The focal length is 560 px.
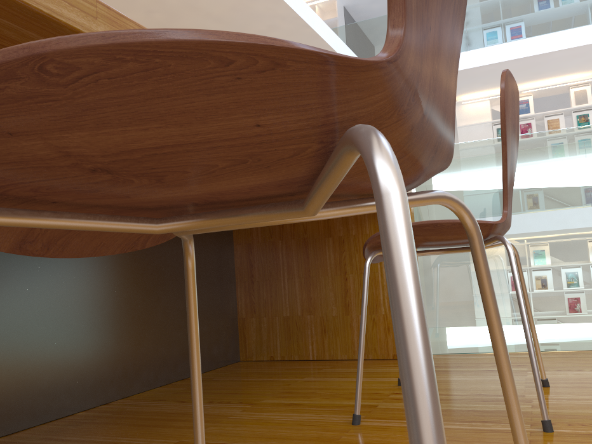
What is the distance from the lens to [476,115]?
797 centimetres

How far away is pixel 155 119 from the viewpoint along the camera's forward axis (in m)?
0.25

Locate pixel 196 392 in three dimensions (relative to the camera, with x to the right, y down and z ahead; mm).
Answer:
(-107, 183, 605)

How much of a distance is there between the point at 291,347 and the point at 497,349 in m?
1.71

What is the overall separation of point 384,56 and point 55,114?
6.0 inches

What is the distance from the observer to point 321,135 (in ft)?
0.90

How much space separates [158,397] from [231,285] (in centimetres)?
70

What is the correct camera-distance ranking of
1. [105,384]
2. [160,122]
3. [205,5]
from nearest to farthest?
[160,122] < [105,384] < [205,5]

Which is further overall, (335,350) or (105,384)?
(335,350)

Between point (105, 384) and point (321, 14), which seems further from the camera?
point (321, 14)

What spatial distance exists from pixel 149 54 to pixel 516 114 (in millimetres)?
1108

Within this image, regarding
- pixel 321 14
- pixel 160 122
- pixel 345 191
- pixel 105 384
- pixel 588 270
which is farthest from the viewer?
pixel 321 14

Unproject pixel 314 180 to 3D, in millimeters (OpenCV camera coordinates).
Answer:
(11, -25, 343)

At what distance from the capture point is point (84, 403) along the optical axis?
147 centimetres

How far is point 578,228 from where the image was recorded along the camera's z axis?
1926 millimetres

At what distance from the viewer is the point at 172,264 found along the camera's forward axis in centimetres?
188

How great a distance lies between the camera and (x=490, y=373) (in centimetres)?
160

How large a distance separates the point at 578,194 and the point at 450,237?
103 cm

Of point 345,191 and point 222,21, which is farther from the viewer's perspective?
point 222,21

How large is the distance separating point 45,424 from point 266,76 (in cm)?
136

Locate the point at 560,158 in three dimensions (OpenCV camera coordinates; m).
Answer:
(0.92, -0.22, 1.96)

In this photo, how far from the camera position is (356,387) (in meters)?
1.16

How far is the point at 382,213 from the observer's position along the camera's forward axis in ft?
0.67
